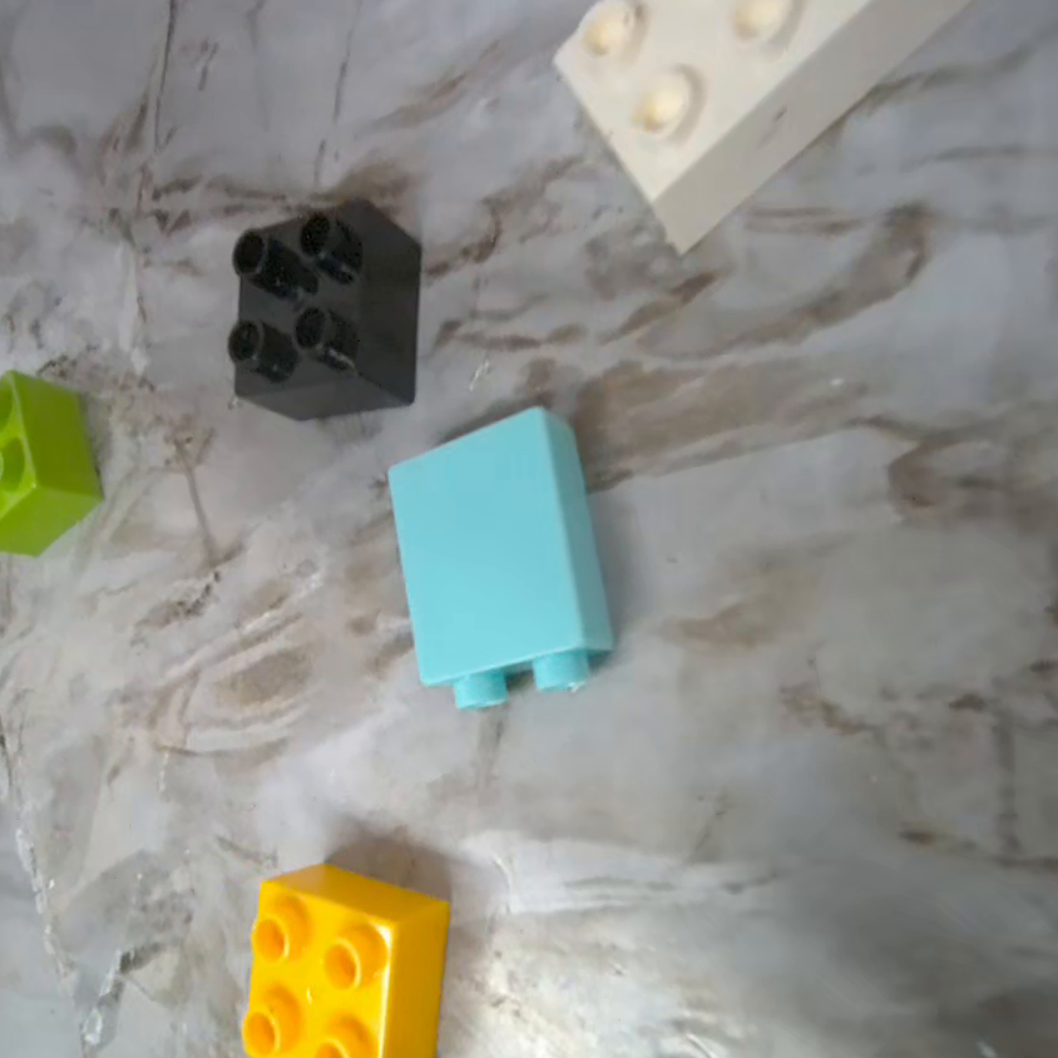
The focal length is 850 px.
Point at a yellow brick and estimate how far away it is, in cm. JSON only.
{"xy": [347, 988], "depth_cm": 14.7}
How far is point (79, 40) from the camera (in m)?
0.23
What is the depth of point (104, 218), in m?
0.22
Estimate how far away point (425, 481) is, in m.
0.15
